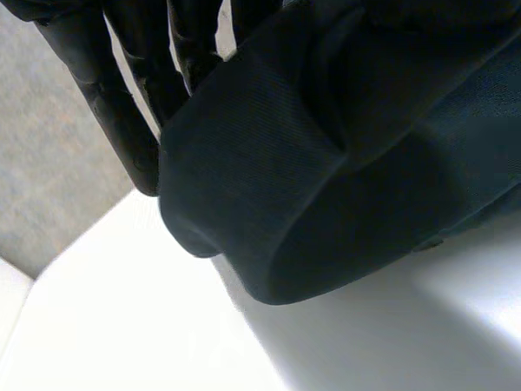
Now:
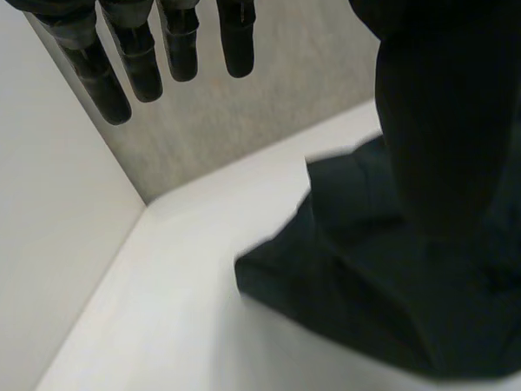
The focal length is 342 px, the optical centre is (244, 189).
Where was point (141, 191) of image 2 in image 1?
[24, 268]
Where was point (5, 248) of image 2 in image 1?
out of view
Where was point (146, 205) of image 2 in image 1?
[34, 279]
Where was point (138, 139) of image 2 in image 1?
[2, 218]
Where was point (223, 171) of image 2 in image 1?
[102, 221]
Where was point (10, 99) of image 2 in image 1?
out of view
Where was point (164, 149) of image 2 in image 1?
[34, 218]
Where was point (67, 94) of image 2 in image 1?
out of view
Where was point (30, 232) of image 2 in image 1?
out of view
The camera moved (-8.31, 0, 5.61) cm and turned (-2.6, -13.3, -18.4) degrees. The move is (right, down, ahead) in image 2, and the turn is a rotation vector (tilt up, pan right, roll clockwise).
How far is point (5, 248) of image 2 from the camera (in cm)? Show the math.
Match in image 1: out of view, so can't triangulate
Depth: about 38.7 cm
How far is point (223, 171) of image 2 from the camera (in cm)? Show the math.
Match in image 1: (102, 221)
Lens distortion: small
With the camera's turn undone = (102, 221) rotated by (2.6, 13.3, 18.4) degrees = (187, 173)
Parallax in x = 187 - 223 = -36 px
Pixels from centre = 187 - 244 = -57 px
Depth = (focal length * move right - pixels from centre * move ahead) / parallax = (342 * (-8.31) - (-57) * 5.61) / (-36) = (-2842.02 - (-319.77)) / (-36) = -2522.25 / (-36) = 70.1 cm
